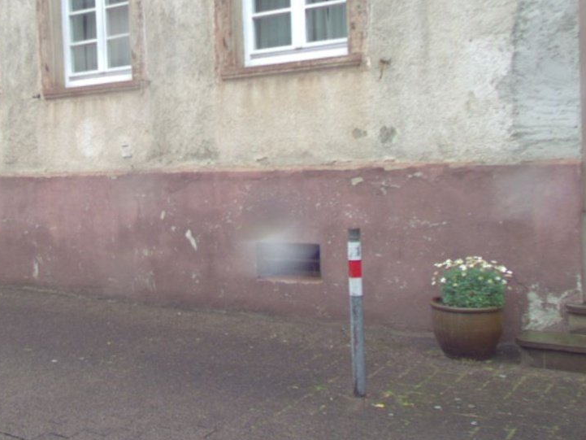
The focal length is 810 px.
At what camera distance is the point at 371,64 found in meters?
6.24

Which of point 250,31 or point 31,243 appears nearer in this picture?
point 250,31

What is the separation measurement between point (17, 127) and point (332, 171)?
140 inches

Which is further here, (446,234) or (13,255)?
(13,255)

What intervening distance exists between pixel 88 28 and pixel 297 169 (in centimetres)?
320

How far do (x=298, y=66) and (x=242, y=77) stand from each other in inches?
21.0

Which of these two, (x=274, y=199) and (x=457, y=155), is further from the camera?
(x=274, y=199)

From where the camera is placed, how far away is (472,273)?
18.4 feet

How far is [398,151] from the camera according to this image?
6144 millimetres

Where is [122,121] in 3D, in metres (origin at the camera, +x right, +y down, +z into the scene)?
(-1.58, -0.88, 7.35)

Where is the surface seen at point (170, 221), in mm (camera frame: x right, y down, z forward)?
(-1086, 17, 7124)

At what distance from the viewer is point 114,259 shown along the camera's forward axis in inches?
294

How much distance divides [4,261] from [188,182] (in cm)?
253

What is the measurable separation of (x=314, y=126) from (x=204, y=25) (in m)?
1.32

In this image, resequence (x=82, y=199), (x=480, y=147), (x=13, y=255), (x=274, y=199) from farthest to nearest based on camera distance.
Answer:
(x=13, y=255) > (x=82, y=199) > (x=274, y=199) > (x=480, y=147)

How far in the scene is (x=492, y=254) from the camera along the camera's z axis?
19.4ft

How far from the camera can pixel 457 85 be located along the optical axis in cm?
594

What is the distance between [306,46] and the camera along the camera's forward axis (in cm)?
667

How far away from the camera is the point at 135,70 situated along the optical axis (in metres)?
7.30

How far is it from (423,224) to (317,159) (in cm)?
109

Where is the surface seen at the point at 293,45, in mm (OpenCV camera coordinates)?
(-3, -1499, 7223)

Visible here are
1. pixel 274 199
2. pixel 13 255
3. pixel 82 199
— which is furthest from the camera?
pixel 13 255

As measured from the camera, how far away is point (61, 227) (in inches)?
306
